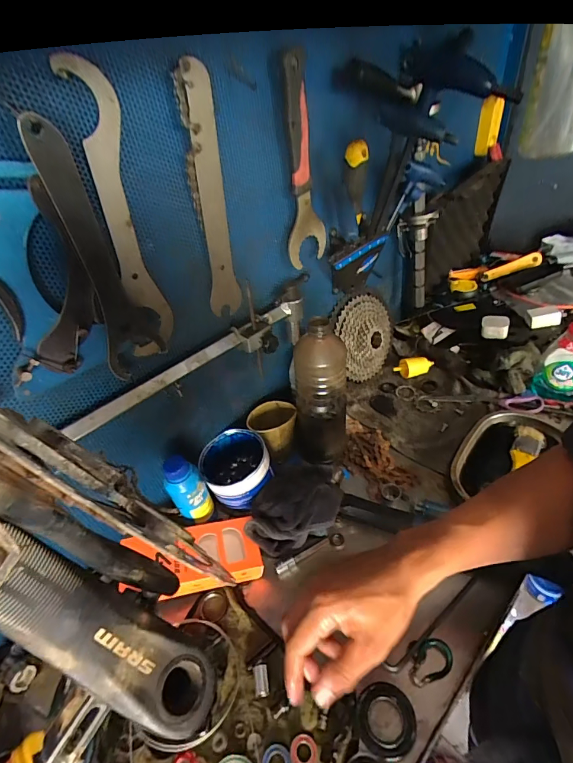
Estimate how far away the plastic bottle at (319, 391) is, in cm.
59.3
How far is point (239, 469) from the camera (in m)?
0.563
